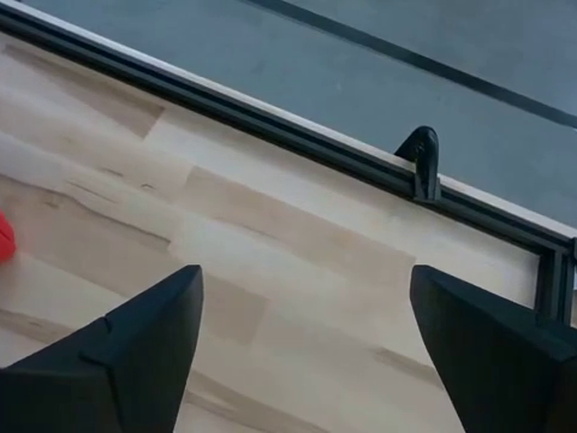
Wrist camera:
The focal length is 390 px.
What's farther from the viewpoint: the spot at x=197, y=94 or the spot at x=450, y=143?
the spot at x=450, y=143
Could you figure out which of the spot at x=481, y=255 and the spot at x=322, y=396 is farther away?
the spot at x=481, y=255
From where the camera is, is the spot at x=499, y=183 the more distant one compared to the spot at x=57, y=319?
yes
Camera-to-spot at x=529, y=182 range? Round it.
about 148 cm
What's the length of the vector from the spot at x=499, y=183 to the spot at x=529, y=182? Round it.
about 13 cm
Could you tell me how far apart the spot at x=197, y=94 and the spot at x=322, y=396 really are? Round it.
about 29 cm
